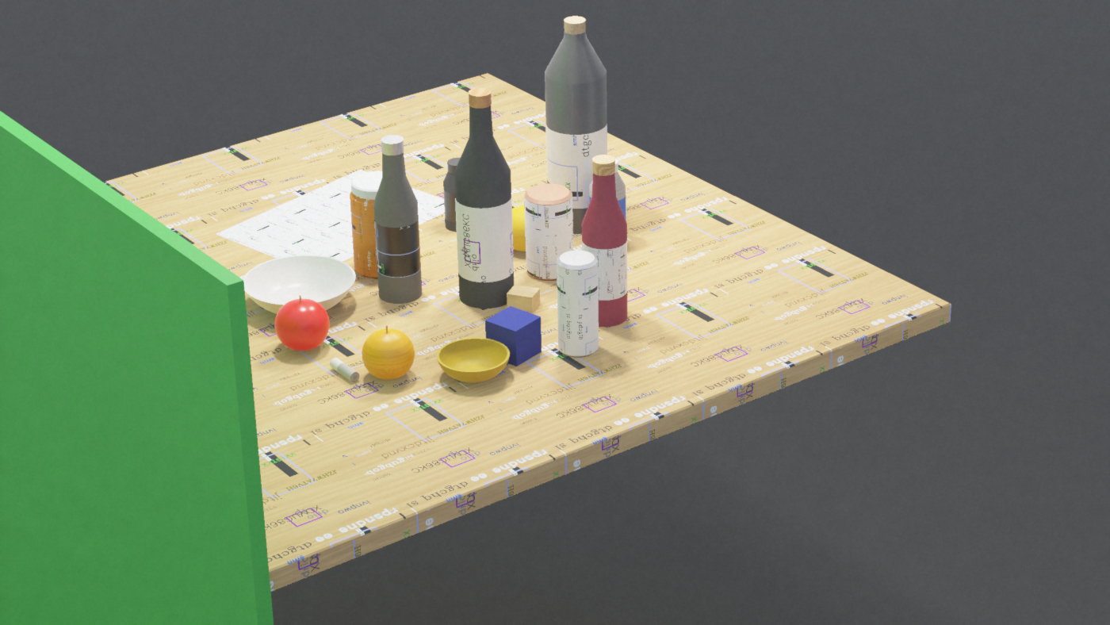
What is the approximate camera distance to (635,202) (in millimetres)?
3573

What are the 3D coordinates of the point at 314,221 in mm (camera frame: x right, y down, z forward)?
(-354, -133, 3534)

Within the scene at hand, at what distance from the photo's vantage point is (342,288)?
3.298 m

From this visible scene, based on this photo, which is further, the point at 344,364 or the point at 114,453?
the point at 344,364

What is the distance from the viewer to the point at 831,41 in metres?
6.407

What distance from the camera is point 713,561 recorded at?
417.4 centimetres

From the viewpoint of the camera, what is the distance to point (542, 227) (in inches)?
130.11

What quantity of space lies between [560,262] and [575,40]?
42.3 centimetres

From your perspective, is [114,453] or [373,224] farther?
[373,224]

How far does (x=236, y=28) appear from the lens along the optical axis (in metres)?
6.578

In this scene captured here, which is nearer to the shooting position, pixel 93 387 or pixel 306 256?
pixel 93 387

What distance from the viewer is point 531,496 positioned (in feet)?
14.360

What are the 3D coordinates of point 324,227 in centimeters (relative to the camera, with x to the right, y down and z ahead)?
(-33.7, -12.5, 351.6)

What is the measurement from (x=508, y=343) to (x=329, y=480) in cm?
35.6

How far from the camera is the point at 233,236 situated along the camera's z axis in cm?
349.3

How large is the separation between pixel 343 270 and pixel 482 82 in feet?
2.597

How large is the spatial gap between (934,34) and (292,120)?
175.1 centimetres
